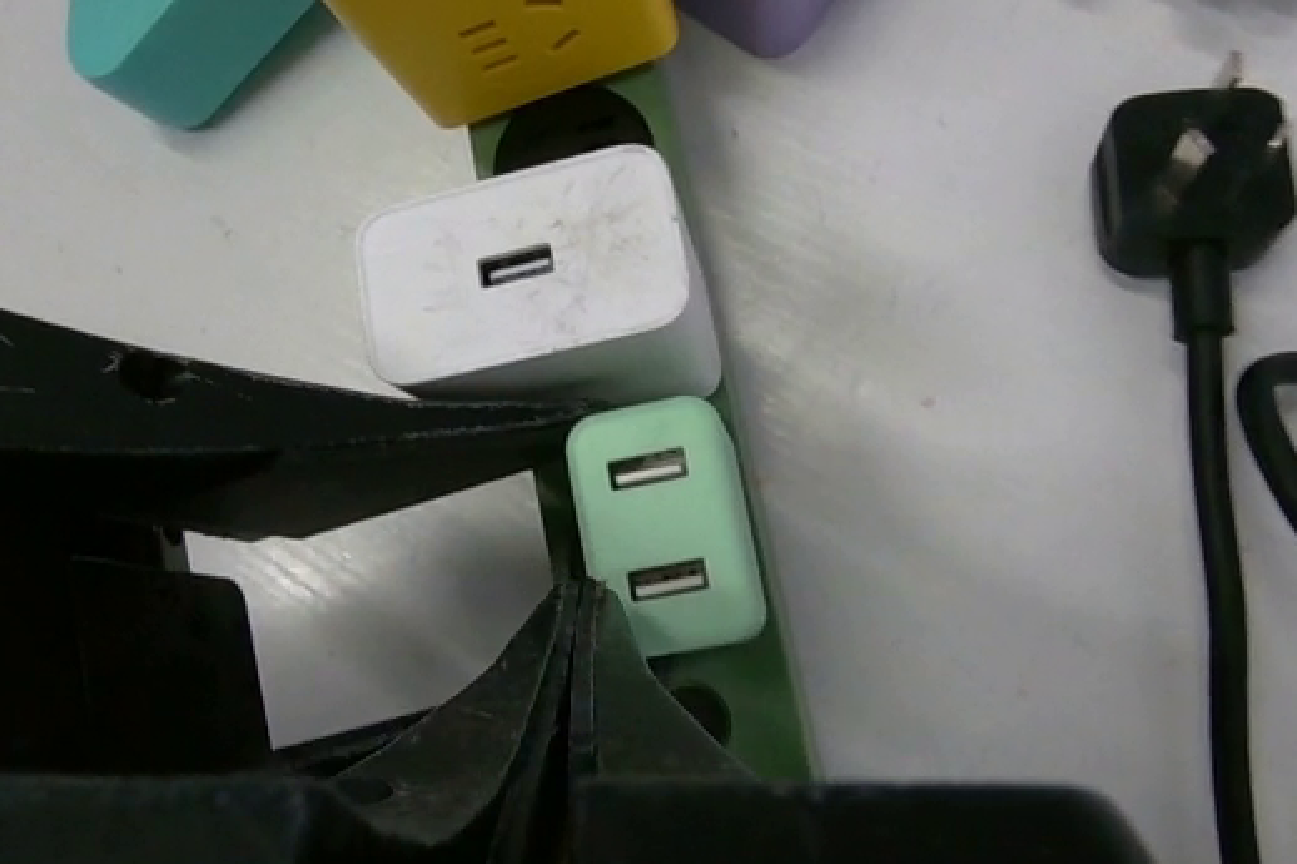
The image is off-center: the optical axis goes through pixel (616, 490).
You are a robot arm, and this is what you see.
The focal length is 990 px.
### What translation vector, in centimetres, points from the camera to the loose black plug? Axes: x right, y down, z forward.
(11.7, -6.2, 19.9)

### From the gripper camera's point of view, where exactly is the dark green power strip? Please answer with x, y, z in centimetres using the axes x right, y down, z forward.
(2.8, 4.0, 20.0)

